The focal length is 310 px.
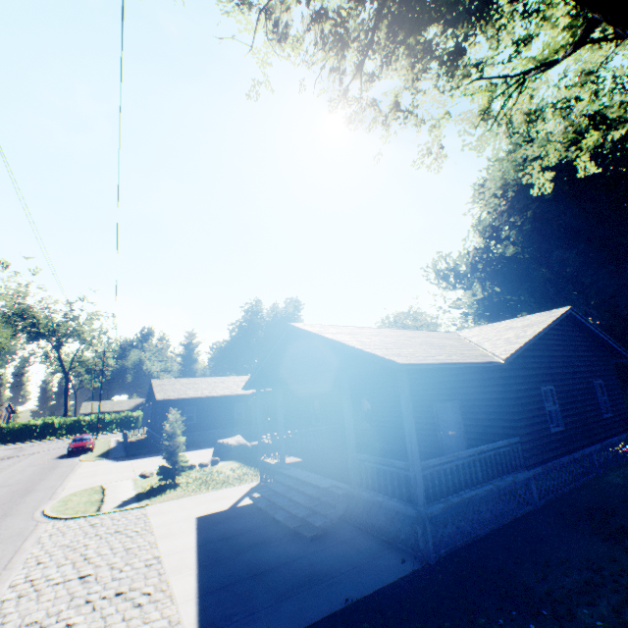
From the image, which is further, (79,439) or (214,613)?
(79,439)

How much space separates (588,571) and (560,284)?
2181cm

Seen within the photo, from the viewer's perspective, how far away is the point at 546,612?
5.38 m

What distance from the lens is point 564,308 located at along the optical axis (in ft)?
44.2

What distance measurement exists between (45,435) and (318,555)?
60617 millimetres

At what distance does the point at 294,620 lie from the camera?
224 inches

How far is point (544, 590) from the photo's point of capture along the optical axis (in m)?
5.89

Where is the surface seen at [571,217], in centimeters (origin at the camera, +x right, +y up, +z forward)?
(2156, 809, 2628)

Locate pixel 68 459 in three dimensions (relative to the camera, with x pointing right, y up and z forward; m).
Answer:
(-21.06, -12.49, 26.91)

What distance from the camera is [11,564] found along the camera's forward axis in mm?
8586

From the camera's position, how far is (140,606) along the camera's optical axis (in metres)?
6.37

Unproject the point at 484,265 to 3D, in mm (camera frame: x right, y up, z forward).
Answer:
(15376, 4387, 28359)

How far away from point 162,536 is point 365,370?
8168 millimetres

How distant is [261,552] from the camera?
8258 millimetres

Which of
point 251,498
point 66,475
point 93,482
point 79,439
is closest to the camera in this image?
point 251,498

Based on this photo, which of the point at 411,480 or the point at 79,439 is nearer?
the point at 411,480

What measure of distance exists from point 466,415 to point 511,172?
64.7 ft

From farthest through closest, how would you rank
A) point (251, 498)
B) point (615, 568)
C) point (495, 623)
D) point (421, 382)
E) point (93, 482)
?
point (93, 482), point (421, 382), point (251, 498), point (615, 568), point (495, 623)

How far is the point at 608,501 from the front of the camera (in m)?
9.82

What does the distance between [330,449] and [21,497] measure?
15453mm

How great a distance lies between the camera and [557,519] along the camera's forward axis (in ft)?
29.1

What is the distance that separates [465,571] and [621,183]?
3149cm

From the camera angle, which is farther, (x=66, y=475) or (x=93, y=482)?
(x=66, y=475)
